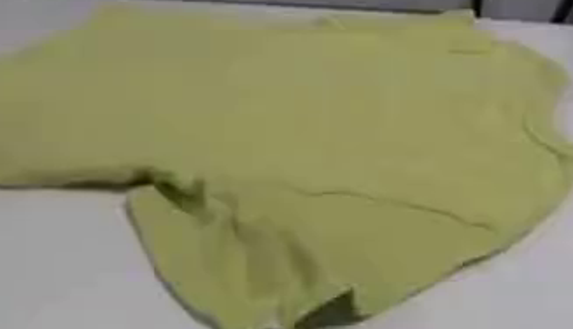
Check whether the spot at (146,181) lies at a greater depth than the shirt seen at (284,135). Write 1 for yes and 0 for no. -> 0
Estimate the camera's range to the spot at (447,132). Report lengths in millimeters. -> 396 millimeters
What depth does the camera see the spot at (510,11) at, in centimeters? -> 148.6 centimeters
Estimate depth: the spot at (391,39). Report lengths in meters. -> 0.597 meters
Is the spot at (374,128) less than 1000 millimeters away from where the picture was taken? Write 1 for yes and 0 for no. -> 1
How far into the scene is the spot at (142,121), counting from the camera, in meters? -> 0.426 meters
